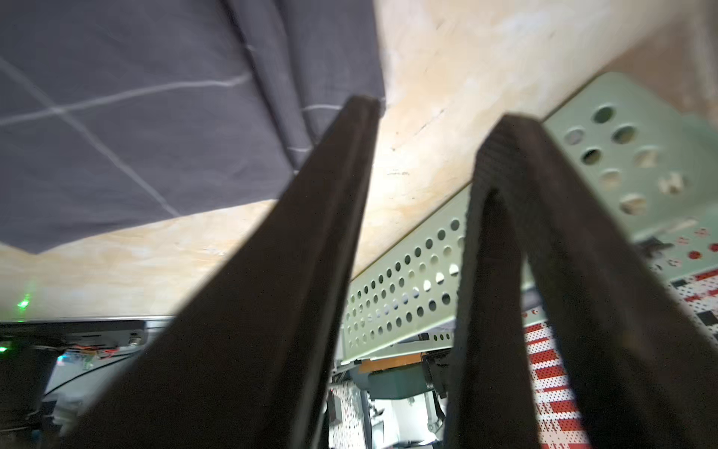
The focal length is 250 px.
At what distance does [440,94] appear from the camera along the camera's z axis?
14.3cm

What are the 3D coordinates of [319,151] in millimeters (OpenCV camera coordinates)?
(-10, -18, 70)

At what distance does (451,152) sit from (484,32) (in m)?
0.062

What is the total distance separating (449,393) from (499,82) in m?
0.157

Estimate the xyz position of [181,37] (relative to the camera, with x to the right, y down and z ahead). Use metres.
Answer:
(-0.065, -0.063, 0.092)

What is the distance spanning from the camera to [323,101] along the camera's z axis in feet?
0.398

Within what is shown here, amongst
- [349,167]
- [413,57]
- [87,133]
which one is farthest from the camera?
[413,57]

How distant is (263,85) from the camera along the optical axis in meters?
0.110

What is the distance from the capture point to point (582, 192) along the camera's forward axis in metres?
0.062

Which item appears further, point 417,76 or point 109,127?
point 417,76

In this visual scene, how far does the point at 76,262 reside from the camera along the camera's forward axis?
7.24 inches

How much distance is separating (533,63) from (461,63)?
4.6 centimetres

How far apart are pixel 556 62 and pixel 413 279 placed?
7.16 inches

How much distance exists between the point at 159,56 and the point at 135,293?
0.792ft

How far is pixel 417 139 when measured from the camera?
15.5cm

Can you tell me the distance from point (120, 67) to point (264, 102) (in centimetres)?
5.0

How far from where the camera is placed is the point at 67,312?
252 millimetres

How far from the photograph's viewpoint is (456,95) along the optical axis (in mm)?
146

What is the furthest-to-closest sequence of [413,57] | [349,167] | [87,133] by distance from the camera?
[413,57], [87,133], [349,167]

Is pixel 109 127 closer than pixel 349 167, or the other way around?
pixel 349 167

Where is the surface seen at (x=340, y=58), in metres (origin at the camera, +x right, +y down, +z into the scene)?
(-0.008, -0.070, 0.115)

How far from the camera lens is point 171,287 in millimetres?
246

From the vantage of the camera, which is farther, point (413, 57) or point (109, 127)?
point (413, 57)
